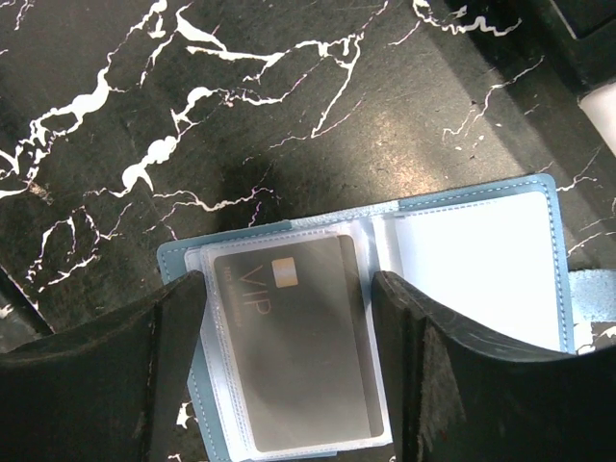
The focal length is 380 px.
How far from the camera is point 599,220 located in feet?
0.476

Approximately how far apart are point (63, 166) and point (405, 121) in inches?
5.49

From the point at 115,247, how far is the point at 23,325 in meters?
0.061

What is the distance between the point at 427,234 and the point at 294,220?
0.053m

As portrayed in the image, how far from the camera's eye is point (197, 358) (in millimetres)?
163

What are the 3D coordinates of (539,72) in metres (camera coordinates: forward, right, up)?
(0.138, 0.085, 0.059)

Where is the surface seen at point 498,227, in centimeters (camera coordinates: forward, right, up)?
(14.8, 7.4, 0.3)

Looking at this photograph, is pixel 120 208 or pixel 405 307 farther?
pixel 120 208

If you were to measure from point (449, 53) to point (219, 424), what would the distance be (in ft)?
0.589

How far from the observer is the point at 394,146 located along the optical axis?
14.5 cm

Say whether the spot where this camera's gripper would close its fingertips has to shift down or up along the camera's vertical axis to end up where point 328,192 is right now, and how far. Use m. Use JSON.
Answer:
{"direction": "up", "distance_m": 0.034}

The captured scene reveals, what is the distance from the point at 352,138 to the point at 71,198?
0.119 m

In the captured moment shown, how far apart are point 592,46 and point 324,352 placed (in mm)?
132

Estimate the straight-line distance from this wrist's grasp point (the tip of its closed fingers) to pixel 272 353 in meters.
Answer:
0.033

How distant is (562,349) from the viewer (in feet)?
0.502

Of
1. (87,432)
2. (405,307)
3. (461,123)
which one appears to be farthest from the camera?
(461,123)

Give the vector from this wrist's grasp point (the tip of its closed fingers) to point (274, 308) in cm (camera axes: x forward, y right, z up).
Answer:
(0.1, -0.5, -1.3)

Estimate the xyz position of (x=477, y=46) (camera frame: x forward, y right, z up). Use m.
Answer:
(0.137, 0.062, 0.069)

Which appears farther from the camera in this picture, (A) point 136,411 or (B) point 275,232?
(B) point 275,232

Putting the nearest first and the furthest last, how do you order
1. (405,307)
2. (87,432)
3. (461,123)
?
(87,432)
(405,307)
(461,123)

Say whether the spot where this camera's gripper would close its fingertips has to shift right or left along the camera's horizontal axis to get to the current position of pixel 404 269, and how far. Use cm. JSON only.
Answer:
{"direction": "right", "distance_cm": 4.6}

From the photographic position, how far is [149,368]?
9.1 centimetres

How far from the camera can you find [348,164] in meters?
0.147

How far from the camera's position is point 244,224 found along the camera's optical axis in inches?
6.05

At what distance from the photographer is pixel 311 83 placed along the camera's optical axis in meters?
0.143

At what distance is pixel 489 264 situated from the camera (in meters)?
0.150

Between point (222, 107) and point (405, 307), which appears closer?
point (405, 307)
